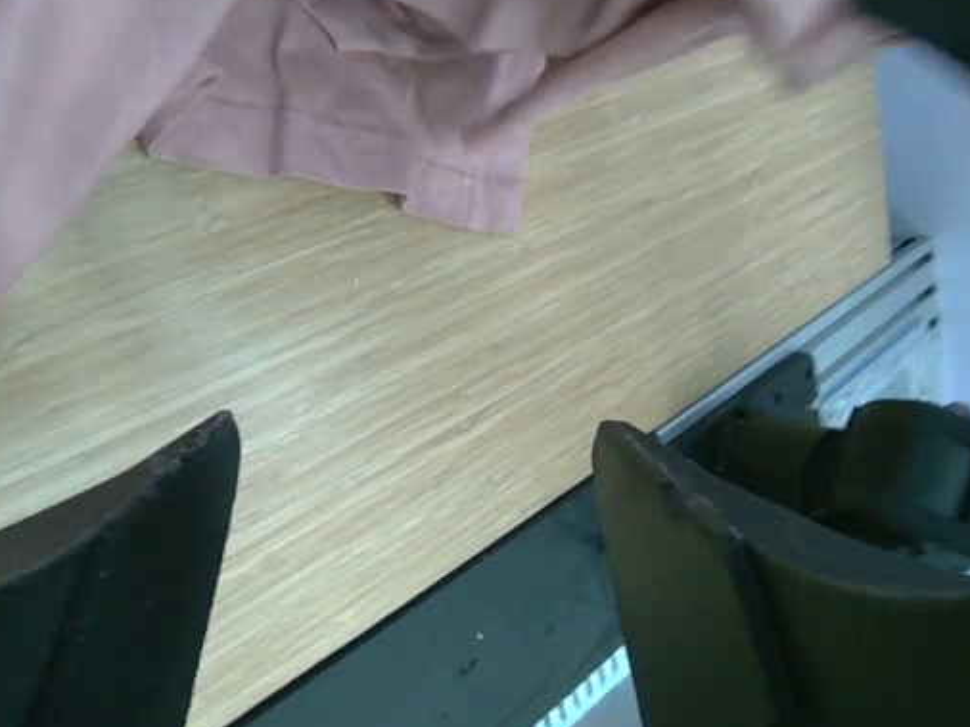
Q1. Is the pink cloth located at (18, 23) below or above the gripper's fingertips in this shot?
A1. In the shot, the pink cloth located at (18, 23) is above the gripper's fingertips.

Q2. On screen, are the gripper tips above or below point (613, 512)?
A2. In the picture, the gripper tips are above point (613, 512).

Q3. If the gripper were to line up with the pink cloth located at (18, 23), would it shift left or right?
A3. Should be left.

